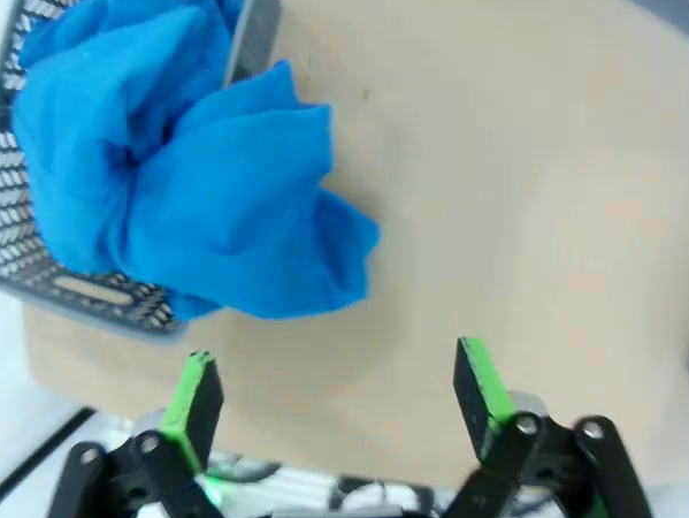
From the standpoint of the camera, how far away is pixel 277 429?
420mm

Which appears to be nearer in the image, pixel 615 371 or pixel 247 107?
pixel 247 107

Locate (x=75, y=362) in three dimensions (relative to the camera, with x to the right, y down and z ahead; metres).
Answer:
(-0.325, 0.124, 0.421)

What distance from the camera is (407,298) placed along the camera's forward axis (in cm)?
38.5

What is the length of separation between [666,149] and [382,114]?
0.309 meters

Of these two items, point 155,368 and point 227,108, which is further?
point 155,368

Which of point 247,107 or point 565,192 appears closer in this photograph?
point 247,107

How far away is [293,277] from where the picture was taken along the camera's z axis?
282 millimetres

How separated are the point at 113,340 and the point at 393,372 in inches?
12.10

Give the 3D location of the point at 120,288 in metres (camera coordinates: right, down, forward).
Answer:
(-0.229, 0.030, 0.384)

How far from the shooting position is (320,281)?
11.82 inches

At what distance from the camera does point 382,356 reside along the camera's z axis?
39.8cm

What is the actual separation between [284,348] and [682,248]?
1.478ft

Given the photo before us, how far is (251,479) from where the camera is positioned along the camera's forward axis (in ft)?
2.002

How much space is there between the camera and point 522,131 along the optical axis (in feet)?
1.145

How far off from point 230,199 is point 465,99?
23.7 centimetres

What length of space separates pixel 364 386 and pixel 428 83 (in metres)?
0.295

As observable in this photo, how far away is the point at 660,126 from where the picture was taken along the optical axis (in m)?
0.335

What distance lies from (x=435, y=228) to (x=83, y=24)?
35.4 cm

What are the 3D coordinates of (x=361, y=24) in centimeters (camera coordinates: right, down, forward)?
(1.5, -21.2, 33.8)

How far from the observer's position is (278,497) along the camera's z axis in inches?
23.96
